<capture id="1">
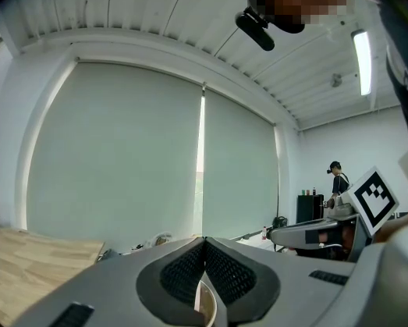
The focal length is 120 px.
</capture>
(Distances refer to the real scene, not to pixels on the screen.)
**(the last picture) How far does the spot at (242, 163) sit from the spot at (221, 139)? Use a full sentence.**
The Euclidean distance from the spot at (221, 139) to the spot at (242, 163) measures 44.7cm.

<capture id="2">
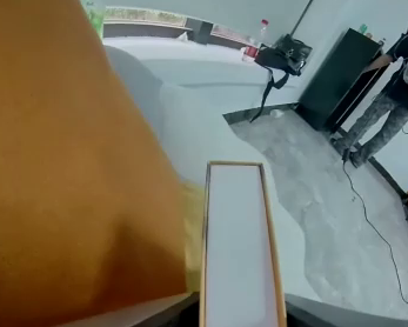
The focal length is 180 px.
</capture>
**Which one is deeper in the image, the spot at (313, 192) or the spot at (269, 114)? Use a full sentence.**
Of the spot at (269, 114) and the spot at (313, 192), the more remote from the camera is the spot at (269, 114).

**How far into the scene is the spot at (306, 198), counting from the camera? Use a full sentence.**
As far as I can tell, the spot at (306, 198) is 82.1cm from the camera.

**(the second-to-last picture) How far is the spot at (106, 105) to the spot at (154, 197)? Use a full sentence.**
The straight-line distance between the spot at (106, 105) and the spot at (154, 197) is 102.7cm.

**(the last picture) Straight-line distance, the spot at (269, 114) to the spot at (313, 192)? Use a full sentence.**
The direct distance between the spot at (269, 114) and the spot at (313, 192) works out to 78.9cm.

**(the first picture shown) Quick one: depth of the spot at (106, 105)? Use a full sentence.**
The spot at (106, 105) appears at a camera distance of 91.0cm.

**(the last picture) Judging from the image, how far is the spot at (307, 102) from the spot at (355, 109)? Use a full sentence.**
Measured point to point, the spot at (307, 102) and the spot at (355, 109) are 80.3cm apart.

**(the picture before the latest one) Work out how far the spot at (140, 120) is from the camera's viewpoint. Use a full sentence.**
From the lens, the spot at (140, 120) is about 106.2cm away.

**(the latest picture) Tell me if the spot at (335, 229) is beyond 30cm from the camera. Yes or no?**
yes

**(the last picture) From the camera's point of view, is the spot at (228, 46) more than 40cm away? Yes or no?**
yes

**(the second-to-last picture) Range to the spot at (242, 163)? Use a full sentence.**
The z-distance from the camera to the spot at (242, 163) is 158.4cm.

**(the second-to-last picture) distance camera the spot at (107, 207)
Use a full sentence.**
The spot at (107, 207) lies at roughly 78.1cm from the camera.

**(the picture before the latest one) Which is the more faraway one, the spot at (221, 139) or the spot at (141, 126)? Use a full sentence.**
Of the spot at (221, 139) and the spot at (141, 126), the camera is farther from the spot at (221, 139).

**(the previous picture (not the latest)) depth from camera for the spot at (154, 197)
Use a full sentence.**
The range from the camera to the spot at (154, 197) is 100.4cm.

